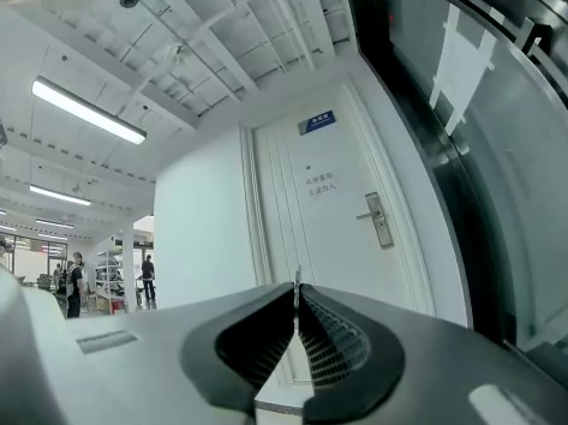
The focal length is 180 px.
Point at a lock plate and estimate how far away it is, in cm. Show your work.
Pixel: (376, 220)
Edge pixels: (371, 194), (388, 247)
Size in pixels = sqrt((388 - 371)^2 + (247 - 194)^2) = 56 px
Actual size: about 32.1 cm
Distance from the camera = focal length * actual size / size in pixels = 180 * 32.1 / 56 = 103.2 cm
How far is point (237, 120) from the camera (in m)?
1.579
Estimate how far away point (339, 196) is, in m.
1.126
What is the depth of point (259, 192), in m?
1.337
